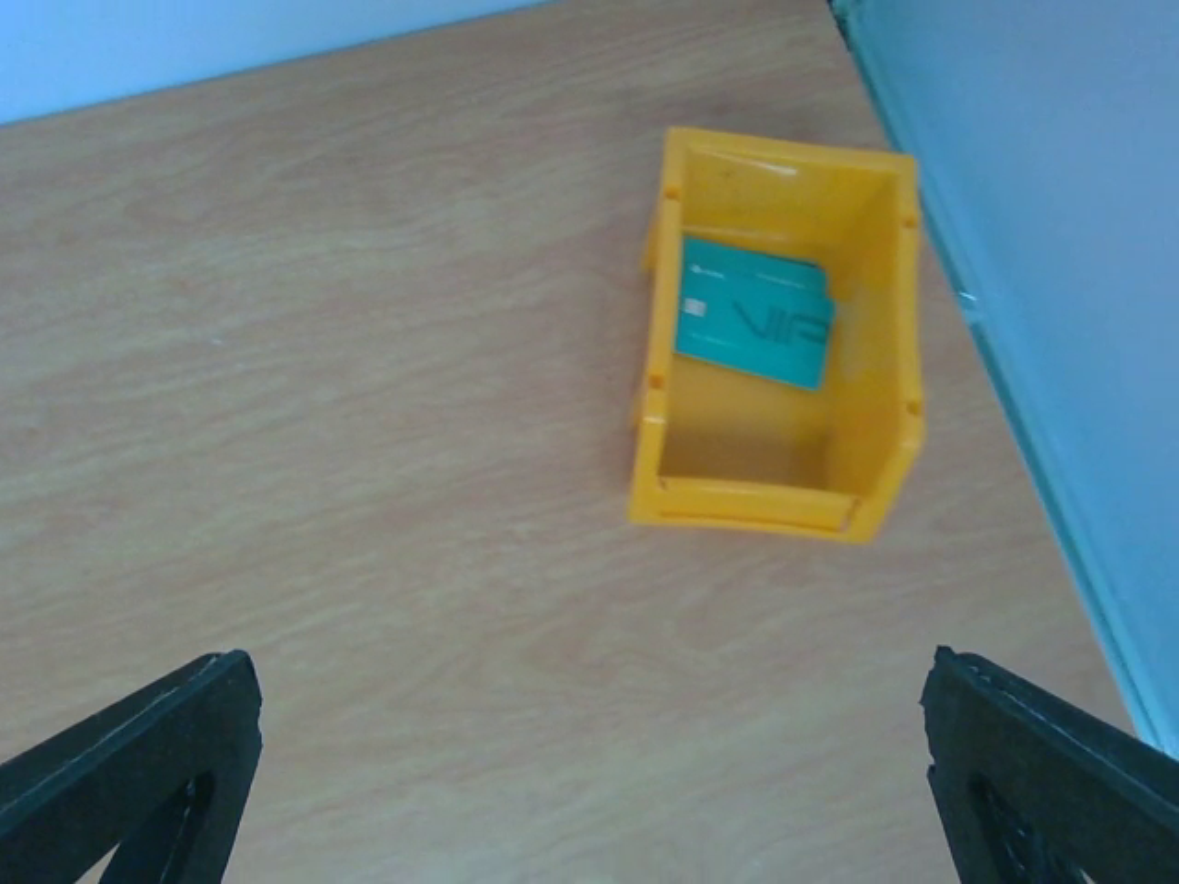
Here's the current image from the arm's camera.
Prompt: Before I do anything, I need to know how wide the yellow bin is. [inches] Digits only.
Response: 4.8

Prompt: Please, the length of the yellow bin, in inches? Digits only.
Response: 7.2

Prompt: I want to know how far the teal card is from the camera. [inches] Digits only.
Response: 15.5

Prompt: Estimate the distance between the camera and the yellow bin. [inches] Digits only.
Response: 13.4

